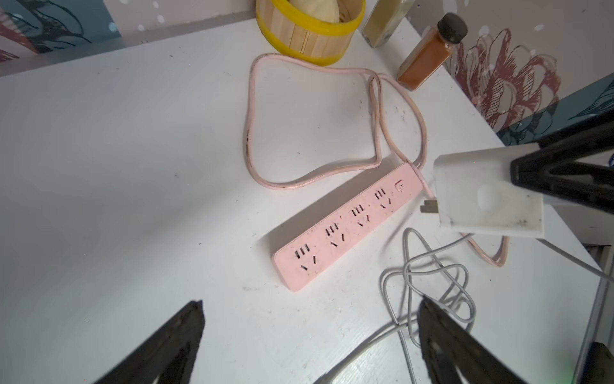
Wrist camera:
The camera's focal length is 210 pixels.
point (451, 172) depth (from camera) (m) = 0.155
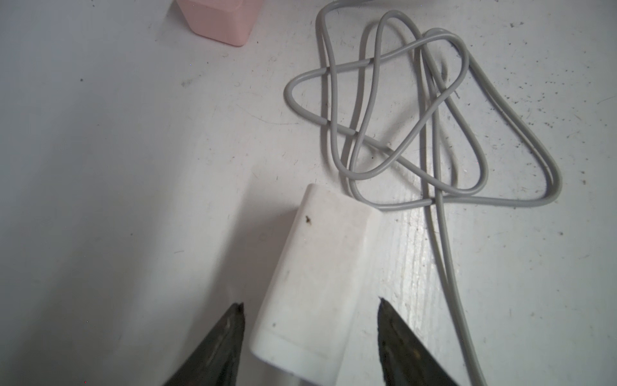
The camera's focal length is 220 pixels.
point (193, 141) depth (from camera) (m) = 0.137
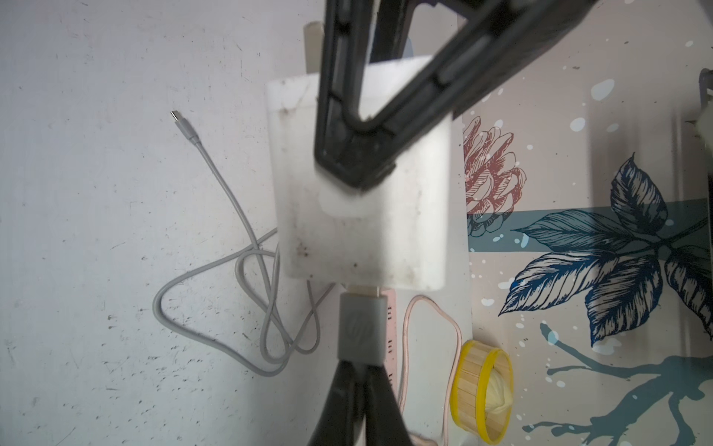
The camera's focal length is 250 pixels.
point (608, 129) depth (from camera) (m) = 0.457
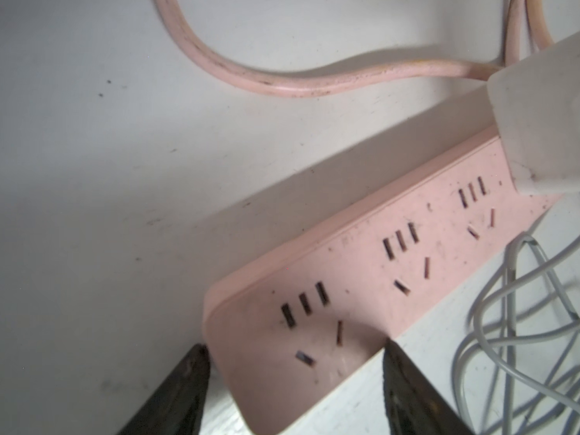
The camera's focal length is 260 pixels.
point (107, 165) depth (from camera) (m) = 0.087
